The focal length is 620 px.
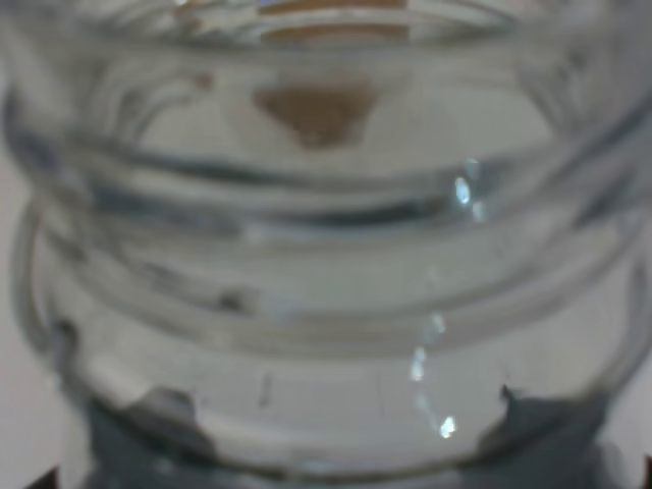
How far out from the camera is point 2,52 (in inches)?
11.06

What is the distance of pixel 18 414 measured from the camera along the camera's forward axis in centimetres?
21.4

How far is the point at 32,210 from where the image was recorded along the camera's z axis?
0.25 meters

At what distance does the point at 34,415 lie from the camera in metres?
0.21

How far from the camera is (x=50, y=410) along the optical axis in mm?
216

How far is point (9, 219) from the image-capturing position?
24.4 centimetres

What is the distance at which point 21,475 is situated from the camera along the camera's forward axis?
0.20m

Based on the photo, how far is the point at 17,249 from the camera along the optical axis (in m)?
0.24
